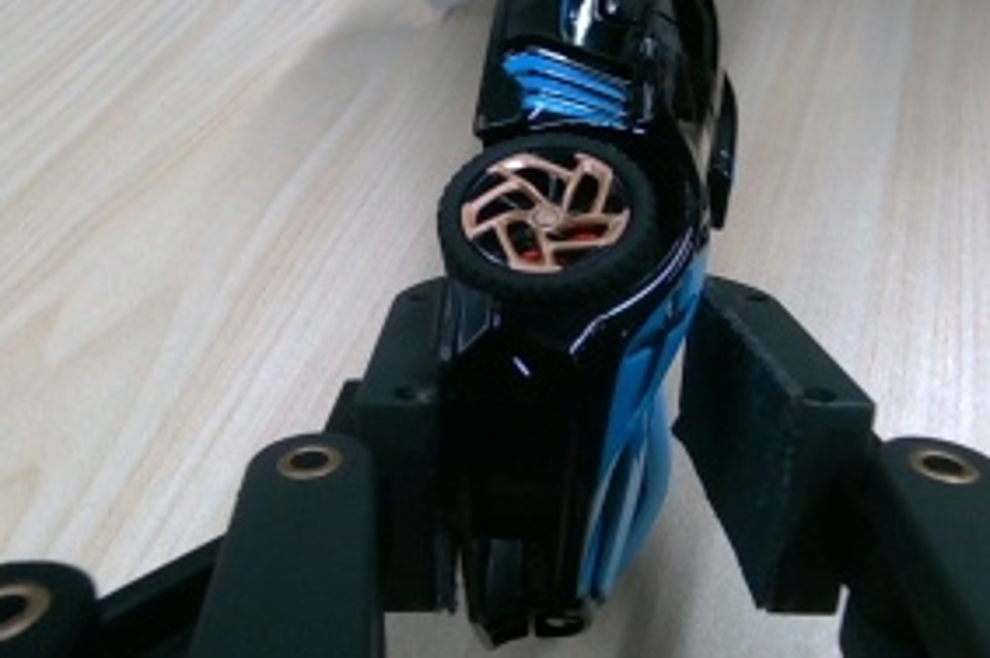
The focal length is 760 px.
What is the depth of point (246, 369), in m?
0.145
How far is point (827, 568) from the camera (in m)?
0.071
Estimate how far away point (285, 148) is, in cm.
17.9
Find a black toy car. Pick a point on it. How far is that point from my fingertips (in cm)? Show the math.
Where the fingertips would meet: pixel (575, 337), depth ~ 11.4 cm
Black toy car: pixel (585, 204), depth ~ 8.0 cm
Forward = object depth - fingertip depth = 8.0 - 11.4 = -3.4 cm
Right of the fingertips ~ -0.2 cm
Down from the fingertips ~ -1.6 cm
Straight-line distance = sqrt(forward**2 + right**2 + down**2) = sqrt((-3.4)**2 + (-0.2)**2 + (-1.6)**2) = 3.8 cm
